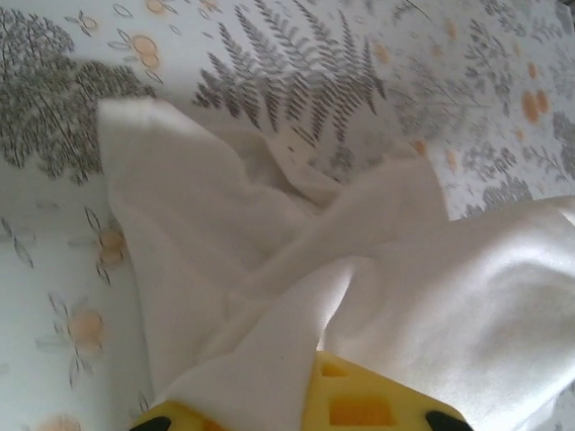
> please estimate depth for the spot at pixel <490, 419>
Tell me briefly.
The camera sees the spot at pixel <490, 419> at a depth of 5.1 inches.
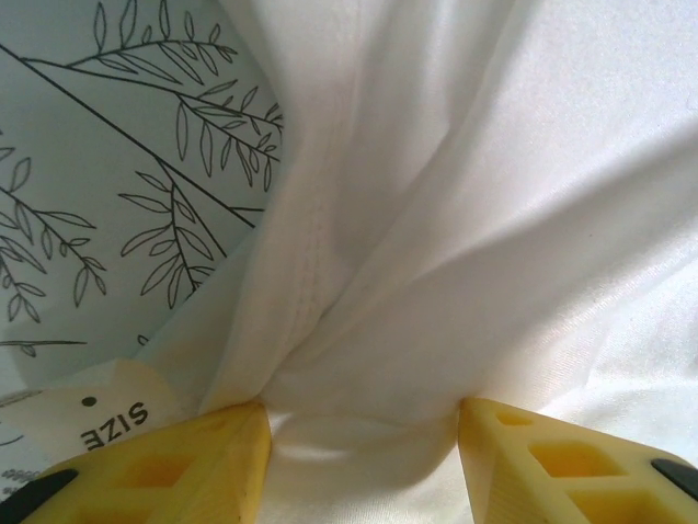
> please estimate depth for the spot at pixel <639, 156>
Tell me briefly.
The camera sees the spot at pixel <639, 156> at a depth of 4.2 inches.
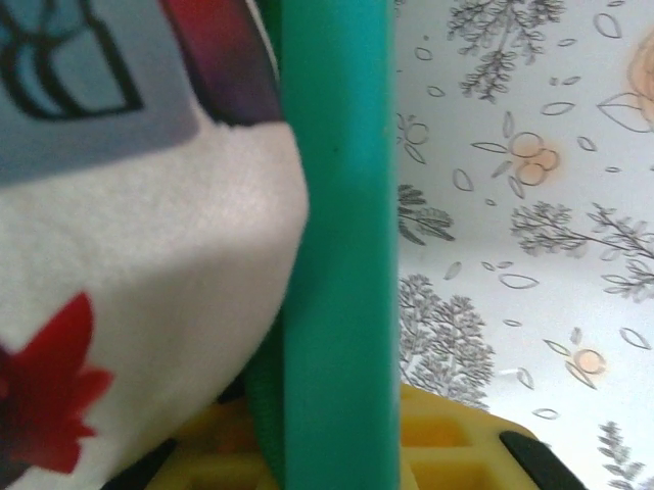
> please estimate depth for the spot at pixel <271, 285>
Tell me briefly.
The camera sees the spot at pixel <271, 285> at a depth of 2.2 inches.
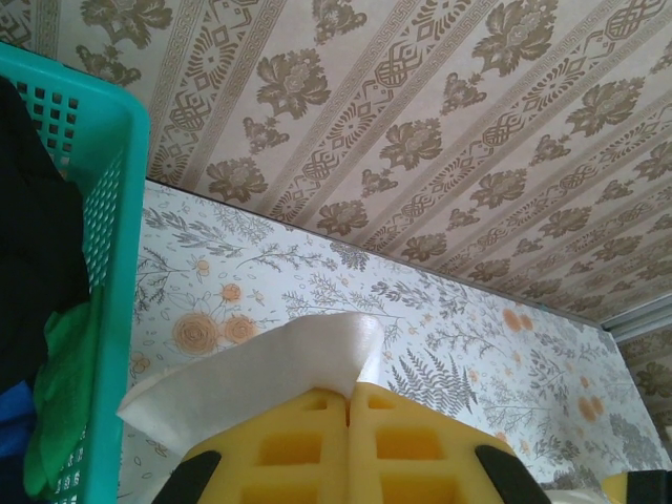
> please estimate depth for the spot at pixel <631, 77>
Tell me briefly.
The camera sees the spot at pixel <631, 77> at a depth of 15.1 inches.
